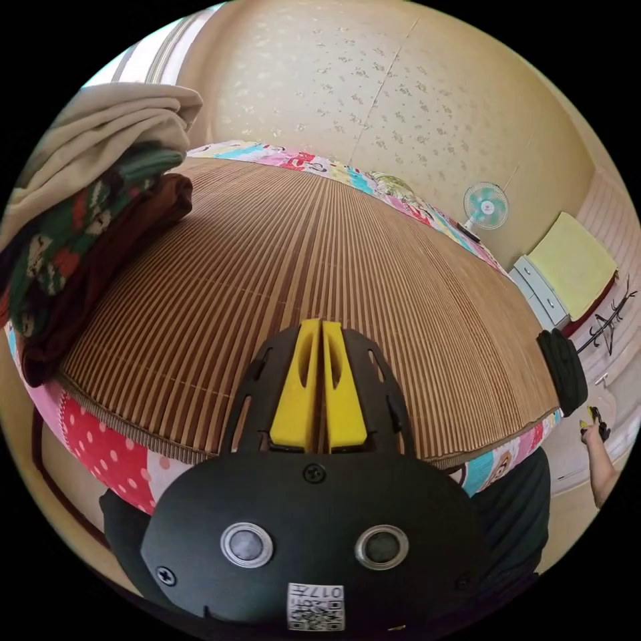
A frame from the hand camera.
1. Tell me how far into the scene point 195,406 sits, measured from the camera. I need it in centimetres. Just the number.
11.8
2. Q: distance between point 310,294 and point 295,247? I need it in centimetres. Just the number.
10.7
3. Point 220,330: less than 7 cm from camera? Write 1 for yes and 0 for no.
0
